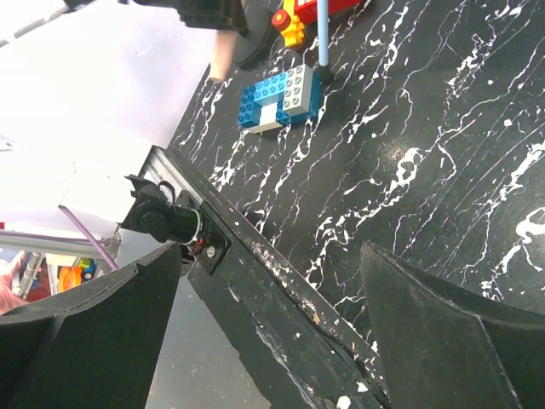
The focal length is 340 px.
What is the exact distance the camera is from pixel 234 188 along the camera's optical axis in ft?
1.86

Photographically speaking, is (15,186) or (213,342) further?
(213,342)

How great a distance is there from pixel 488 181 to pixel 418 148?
79 mm

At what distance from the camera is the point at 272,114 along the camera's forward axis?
1.679 ft

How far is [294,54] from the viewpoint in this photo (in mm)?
541

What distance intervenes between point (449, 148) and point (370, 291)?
0.871ft

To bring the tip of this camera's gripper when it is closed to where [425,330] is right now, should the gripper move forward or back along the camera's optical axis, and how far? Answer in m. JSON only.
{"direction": "back", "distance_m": 0.062}

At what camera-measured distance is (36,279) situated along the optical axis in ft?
3.93

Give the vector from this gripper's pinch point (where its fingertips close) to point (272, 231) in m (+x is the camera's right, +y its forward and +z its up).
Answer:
(0.001, 0.335, -0.014)

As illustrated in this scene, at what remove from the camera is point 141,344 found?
0.346 ft

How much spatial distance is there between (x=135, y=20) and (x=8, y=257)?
3.870ft

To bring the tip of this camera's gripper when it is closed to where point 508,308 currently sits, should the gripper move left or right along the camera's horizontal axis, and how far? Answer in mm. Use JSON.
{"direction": "right", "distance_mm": 57}

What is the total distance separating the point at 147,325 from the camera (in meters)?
0.11

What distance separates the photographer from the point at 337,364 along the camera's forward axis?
37.1 centimetres

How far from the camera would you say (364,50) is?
444 millimetres

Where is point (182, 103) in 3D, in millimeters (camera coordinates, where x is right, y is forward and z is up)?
(-216, 797, 250)

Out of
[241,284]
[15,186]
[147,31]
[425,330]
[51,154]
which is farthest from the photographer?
[147,31]

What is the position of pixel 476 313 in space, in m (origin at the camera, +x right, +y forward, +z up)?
(0.044, 0.072, -0.023)

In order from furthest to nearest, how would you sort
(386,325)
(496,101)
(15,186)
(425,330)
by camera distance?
(15,186), (496,101), (386,325), (425,330)

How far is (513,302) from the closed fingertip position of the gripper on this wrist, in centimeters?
24.6

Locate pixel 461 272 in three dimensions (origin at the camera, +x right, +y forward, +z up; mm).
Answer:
(175, 307, -60)

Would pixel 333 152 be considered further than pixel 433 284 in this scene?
Yes

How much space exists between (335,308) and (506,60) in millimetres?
309

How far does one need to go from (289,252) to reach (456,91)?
0.27 meters

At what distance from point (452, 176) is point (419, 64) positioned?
0.479 feet

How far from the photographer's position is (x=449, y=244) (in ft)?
1.05

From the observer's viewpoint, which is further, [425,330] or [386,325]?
[386,325]
